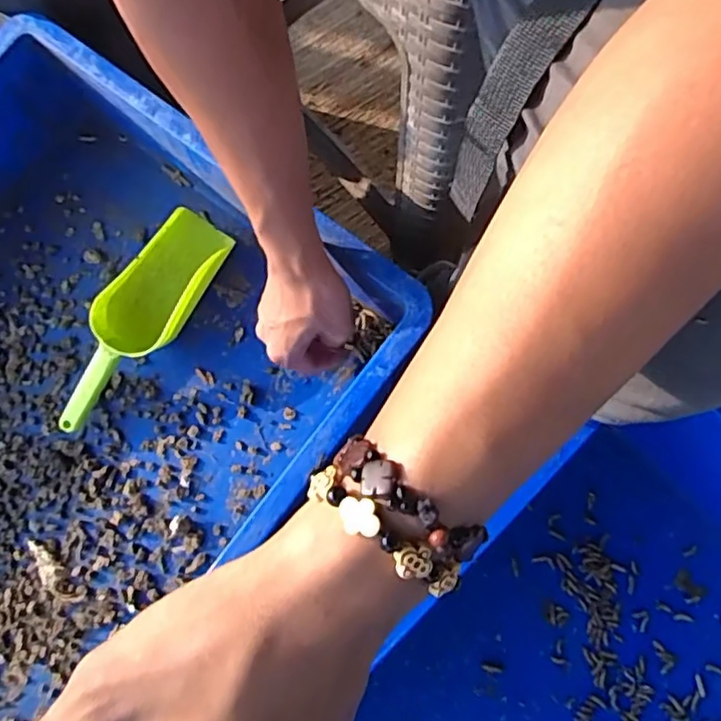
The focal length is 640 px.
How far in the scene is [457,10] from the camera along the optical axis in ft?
1.325

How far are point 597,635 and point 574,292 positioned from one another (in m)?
0.553

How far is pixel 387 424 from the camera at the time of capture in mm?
188

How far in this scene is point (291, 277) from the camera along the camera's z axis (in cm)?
46.7

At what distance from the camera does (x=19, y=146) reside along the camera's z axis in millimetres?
633

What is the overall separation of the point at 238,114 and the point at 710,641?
63.5 centimetres

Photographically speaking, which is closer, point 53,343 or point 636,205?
point 636,205

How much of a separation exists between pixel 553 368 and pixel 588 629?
539mm

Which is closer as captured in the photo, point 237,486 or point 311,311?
point 311,311

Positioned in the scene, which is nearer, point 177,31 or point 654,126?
point 654,126

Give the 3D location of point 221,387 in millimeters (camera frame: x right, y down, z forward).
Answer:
(-133, 26, 609)

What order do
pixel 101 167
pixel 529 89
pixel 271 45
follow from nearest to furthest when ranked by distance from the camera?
pixel 529 89, pixel 271 45, pixel 101 167

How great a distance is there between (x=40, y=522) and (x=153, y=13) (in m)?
0.474

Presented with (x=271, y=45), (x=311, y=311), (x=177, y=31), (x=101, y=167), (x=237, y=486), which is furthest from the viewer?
(x=101, y=167)

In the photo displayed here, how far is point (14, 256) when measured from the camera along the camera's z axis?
642 mm

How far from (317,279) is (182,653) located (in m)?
0.329

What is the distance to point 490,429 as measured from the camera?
17.3 cm

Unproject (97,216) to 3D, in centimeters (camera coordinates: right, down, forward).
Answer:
(-26.7, -14.6, 64.8)

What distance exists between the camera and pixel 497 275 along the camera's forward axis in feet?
0.614

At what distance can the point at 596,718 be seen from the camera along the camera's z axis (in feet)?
1.983

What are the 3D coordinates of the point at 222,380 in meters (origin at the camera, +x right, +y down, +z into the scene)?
(-0.132, 0.020, 0.610)

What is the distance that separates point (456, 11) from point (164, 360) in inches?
15.61

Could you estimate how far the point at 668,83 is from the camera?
172mm
